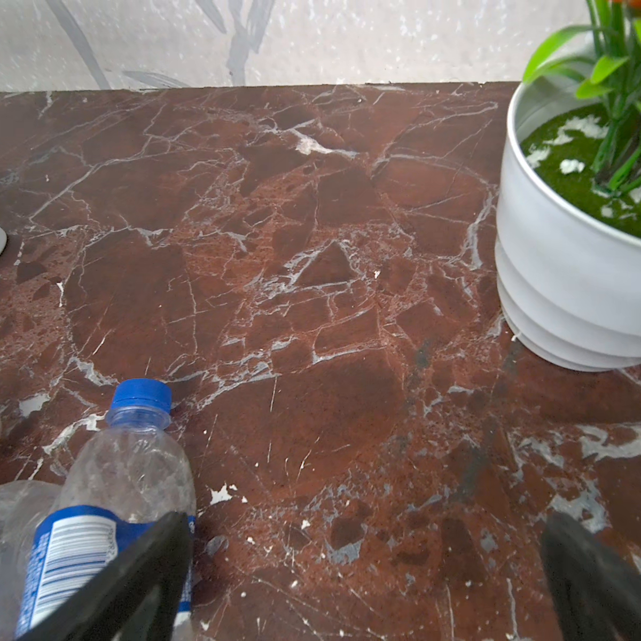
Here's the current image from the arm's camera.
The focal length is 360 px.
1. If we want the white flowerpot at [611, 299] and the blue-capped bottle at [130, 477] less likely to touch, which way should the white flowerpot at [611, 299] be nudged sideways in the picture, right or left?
right
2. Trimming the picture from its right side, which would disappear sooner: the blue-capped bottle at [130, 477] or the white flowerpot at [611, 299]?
the white flowerpot
